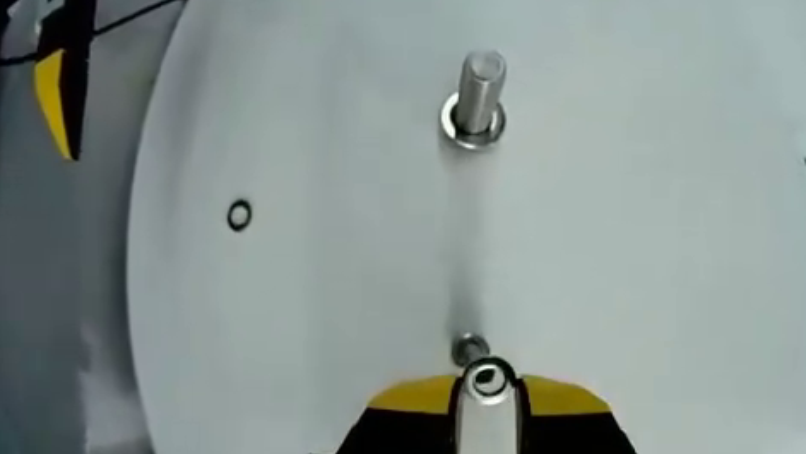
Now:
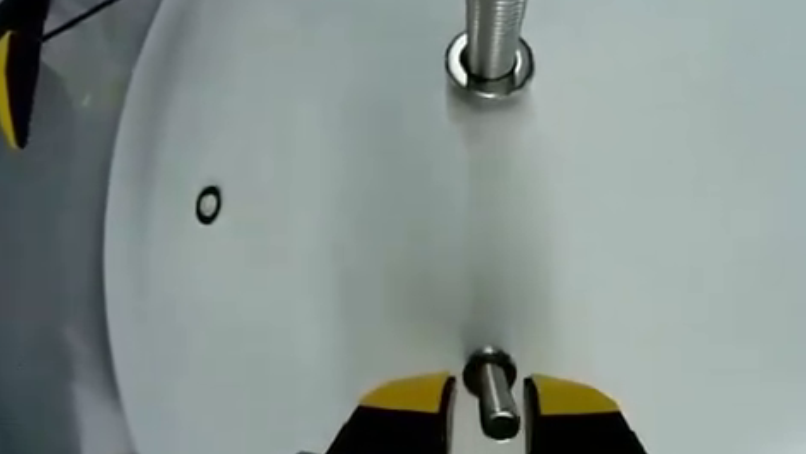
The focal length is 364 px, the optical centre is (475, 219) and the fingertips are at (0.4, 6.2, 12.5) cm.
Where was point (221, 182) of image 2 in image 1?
[250, 196]
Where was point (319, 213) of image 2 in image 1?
[335, 230]
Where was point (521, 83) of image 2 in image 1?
[495, 136]
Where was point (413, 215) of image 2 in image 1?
[411, 237]
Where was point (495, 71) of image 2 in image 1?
[476, 128]
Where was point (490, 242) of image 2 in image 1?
[470, 262]
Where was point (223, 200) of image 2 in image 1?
[253, 213]
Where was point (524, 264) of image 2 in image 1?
[497, 281]
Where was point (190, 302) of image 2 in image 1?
[219, 299]
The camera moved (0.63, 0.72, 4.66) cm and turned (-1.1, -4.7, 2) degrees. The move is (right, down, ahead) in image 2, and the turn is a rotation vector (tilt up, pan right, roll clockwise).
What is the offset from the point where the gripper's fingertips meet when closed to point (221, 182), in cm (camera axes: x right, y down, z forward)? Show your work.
In image 1: (250, 196)
Lens distortion: too large to triangulate
Depth by eye ≈ 14.4 cm
Right of the camera ≈ -12.3 cm
Down from the camera ≈ -1.8 cm
From the fingertips = (right, down, depth) − fingertips = (-12.3, -1.8, 14.4) − (0.4, 6.2, 12.5) = (-12.7, -8.0, 1.9) cm
Is that point where the fingertips would close? no
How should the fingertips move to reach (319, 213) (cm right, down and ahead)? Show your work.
In image 1: (335, 230)
Lens distortion: small
Without the rotation = (335, 230) rotated by (1.1, 4.7, -2) degrees = (369, 227)
Shift in x = 369 − 319 = 50 px
Pixels from centre = 369 − 475 = -106 px
Depth = (focal length × move right − pixels from centre × move ahead) ÷ shift = (364 × 0.63 − (-106) × 4.66) ÷ 50 = (229.32 − (-493.96)) ÷ 50 = 723.28 ÷ 50 = 14.5 cm
Right of the camera ≈ -6.7 cm
Down from the camera ≈ -0.2 cm
From the fingertips = (right, down, depth) − fingertips = (-6.7, -0.2, 14.5) − (0.4, 6.2, 12.5) = (-7.1, -6.4, 2.0) cm
Is that point where the fingertips would close? no
